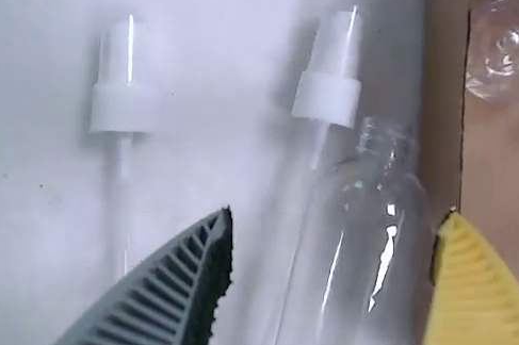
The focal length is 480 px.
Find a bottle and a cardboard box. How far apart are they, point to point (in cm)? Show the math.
Bottle: pixel (362, 214), depth ≈ 19.2 cm
Cardboard box: pixel (486, 166), depth ≈ 19.0 cm
Offset across the image ≈ 5.2 cm
Depth offset = 19.2 - 19.0 = 0.2 cm
Distance = √(offset across the image² + depth offset²) = √(5.2² + 0.2²) = 5.2 cm
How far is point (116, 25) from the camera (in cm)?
17.8
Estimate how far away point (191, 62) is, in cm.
19.1
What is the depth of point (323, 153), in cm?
19.2
